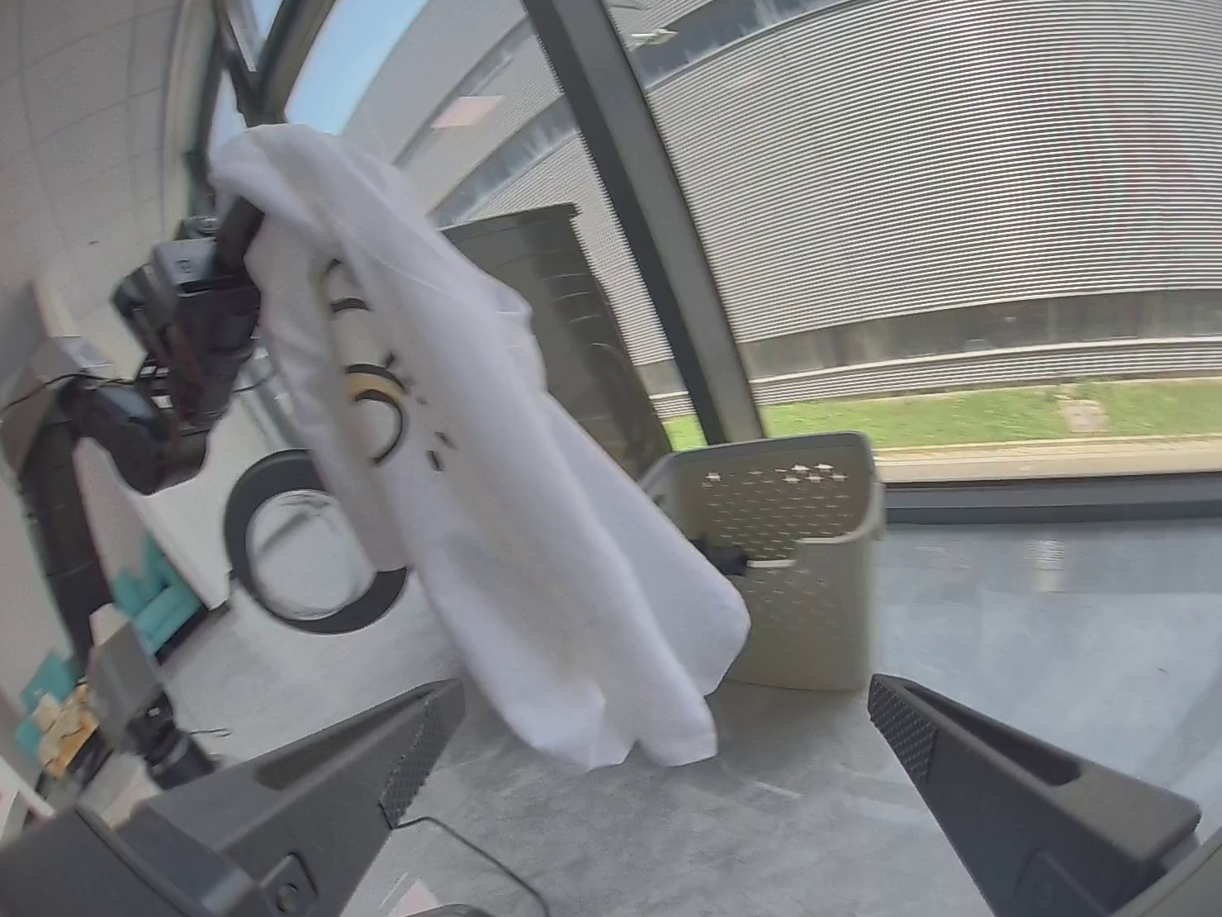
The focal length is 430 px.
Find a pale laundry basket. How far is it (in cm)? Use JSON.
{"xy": [797, 503], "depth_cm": 73.8}
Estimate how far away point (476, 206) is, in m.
0.94
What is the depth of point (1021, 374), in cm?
64.5
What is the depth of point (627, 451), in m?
0.86
